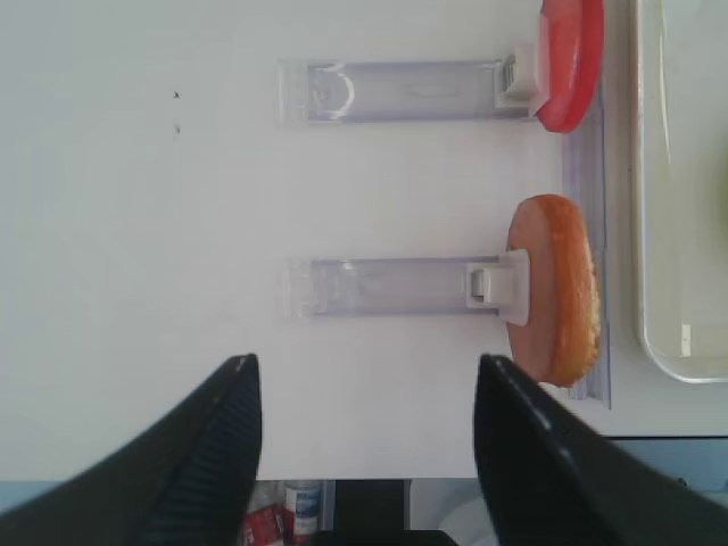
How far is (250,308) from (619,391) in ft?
0.721

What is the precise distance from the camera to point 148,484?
7.1 cm

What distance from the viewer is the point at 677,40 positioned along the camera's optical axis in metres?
0.326

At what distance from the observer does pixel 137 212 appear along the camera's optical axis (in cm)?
32.6

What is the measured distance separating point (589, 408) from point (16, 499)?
0.339m

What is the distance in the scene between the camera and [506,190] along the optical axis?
32.8 centimetres

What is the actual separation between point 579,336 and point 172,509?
19.8cm

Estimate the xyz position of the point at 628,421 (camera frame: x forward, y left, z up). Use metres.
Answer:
(0.326, -0.152, -0.100)

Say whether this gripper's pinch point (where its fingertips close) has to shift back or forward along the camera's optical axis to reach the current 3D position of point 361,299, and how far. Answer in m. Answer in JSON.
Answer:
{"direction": "forward", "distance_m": 0.205}

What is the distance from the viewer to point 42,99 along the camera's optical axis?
1.072 ft

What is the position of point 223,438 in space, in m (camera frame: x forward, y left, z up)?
(0.091, 0.023, -0.031)

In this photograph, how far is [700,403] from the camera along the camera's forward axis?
326 mm

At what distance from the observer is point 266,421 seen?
32.4cm

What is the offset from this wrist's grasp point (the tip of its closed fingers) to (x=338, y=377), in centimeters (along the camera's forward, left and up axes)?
(20.4, 1.7, -4.7)

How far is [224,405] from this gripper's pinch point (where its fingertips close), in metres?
0.038

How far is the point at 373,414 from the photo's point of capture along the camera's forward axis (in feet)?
1.064

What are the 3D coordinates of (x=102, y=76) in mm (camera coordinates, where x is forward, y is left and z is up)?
(327, 153, 100)

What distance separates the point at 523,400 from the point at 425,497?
0.874 ft

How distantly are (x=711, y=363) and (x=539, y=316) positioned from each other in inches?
5.58

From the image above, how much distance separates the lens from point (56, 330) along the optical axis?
32.4 centimetres

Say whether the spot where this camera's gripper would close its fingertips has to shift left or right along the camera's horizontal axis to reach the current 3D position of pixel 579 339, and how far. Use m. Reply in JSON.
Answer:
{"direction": "right", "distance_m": 0.087}

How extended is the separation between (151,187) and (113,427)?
140 mm
